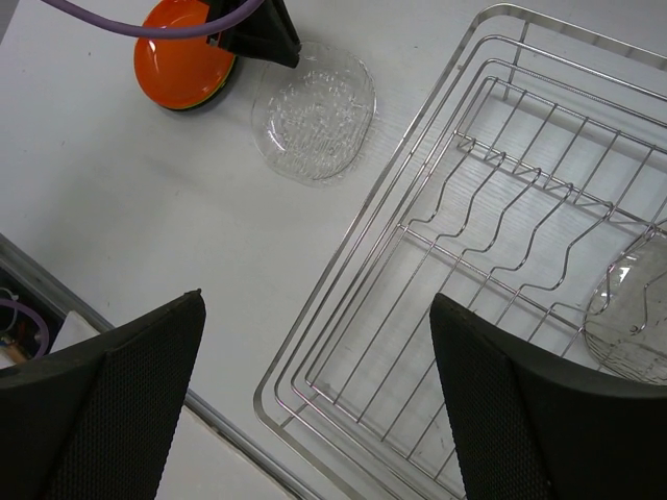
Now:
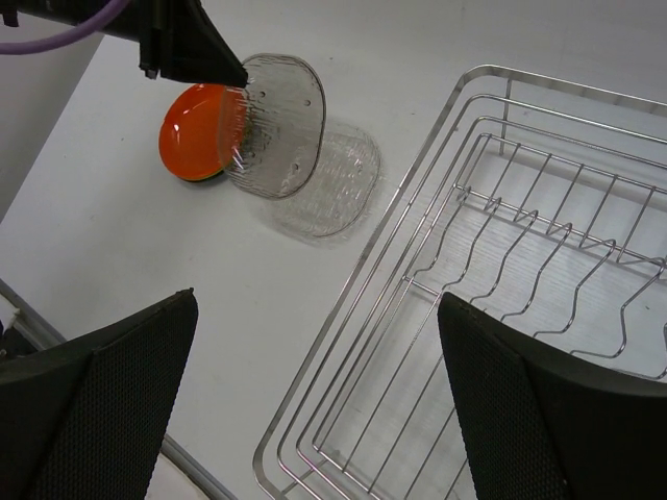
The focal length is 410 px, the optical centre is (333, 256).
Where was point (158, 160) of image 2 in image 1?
[135, 82]
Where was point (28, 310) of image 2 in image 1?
[0, 242]
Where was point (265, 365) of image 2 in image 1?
[257, 304]
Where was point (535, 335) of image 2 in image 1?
[522, 286]
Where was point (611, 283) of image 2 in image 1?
[599, 239]
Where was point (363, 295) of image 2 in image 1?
[357, 240]
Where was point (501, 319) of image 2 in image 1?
[492, 269]
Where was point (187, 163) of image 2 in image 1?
[167, 88]
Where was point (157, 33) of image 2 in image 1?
out of view
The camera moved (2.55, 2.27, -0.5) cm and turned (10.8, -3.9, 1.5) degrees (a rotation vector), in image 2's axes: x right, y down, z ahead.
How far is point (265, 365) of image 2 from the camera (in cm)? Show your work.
Same point in image 1: (257, 304)
Lens distortion: small
Corrected for the turn = (257, 304) rotated by (-10.8, 3.9, -1.5) degrees = (285, 386)
Parallax in y = 386 − 365 = 21 px
Pixels from centre = 386 − 256 = 130 px
Depth = (focal length × move down − pixels from centre × move ahead) / parallax = (410 × 2.27 − 130 × (-0.5)) / 21 = (930.7 − (-65)) / 21 = 995.7 / 21 = 47.4 cm
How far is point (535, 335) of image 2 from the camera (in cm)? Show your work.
Same point in image 1: (522, 286)
Lens distortion: small
Corrected for the turn = (522, 286) rotated by (-10.8, 3.9, -1.5) degrees = (566, 363)
Parallax in x = 566 − 535 = 31 px
Pixels from centre = 566 − 333 = 233 px
Depth = (focal length × move right − pixels from centre × move ahead) / parallax = (410 × 2.55 − 233 × (-0.5)) / 31 = (1045.5 − (-116.5)) / 31 = 1162 / 31 = 37.5 cm
